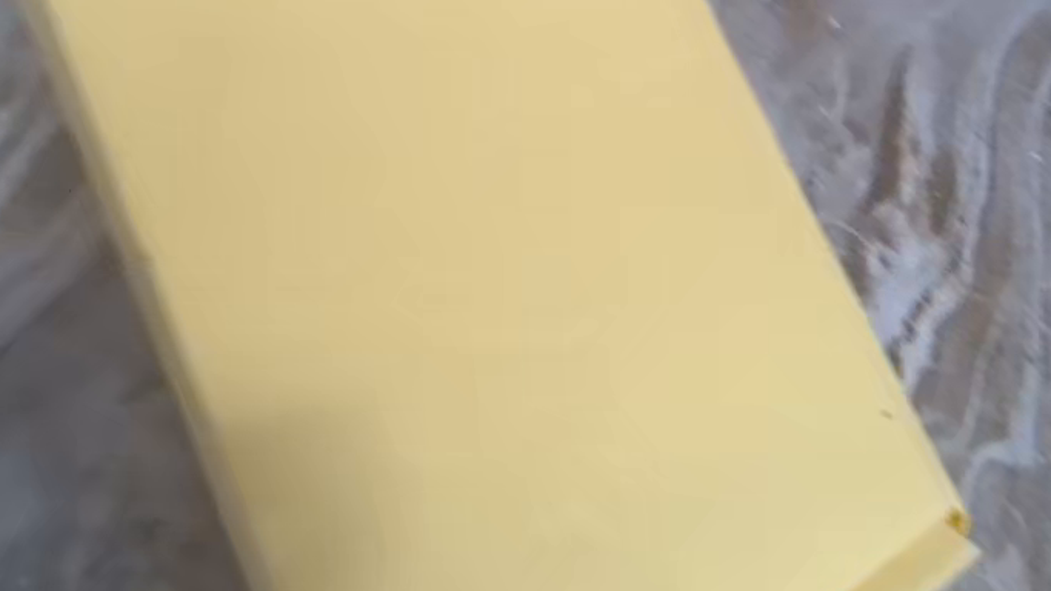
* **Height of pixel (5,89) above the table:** 0.0 inches
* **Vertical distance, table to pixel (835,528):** 1.8 inches
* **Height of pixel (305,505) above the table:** 1.7 inches
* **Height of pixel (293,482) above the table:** 1.7 inches
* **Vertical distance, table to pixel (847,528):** 1.8 inches
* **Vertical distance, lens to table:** 7.1 inches
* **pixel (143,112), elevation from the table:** 1.7 inches
